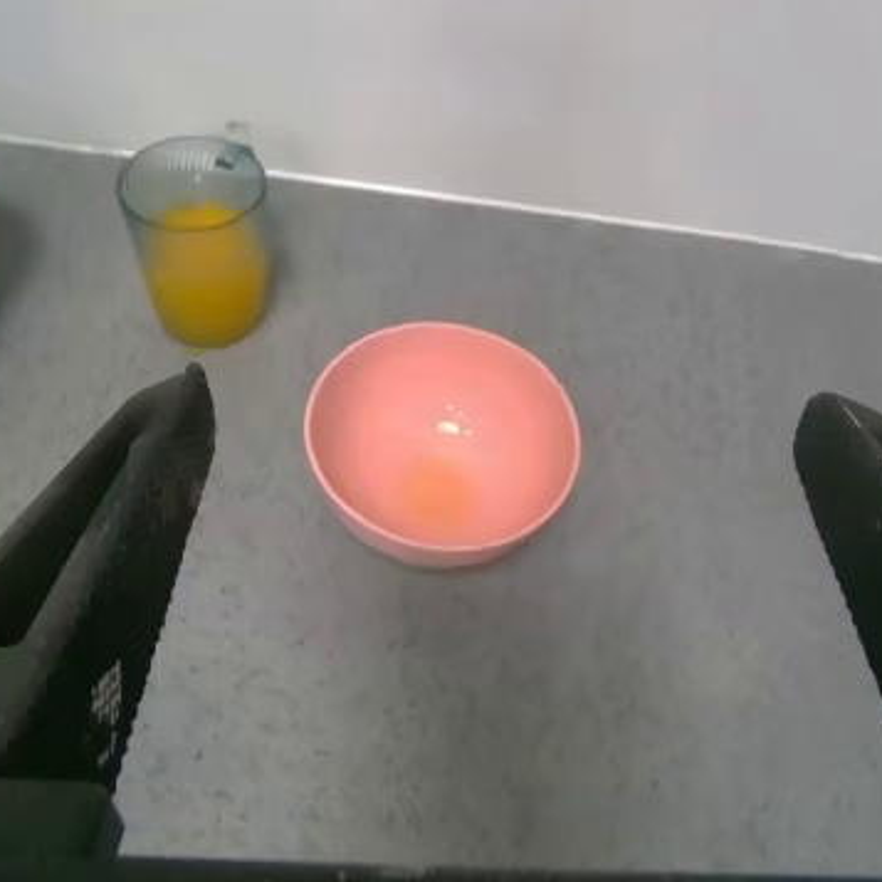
**Would the test x < width / 2 evaluate to true for the liquid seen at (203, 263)?**
yes

**If you guide a person facing the camera toward the liquid by clock directions, with 12 straight ahead, is it closer to 3 o'clock or 9 o'clock?**
3 o'clock

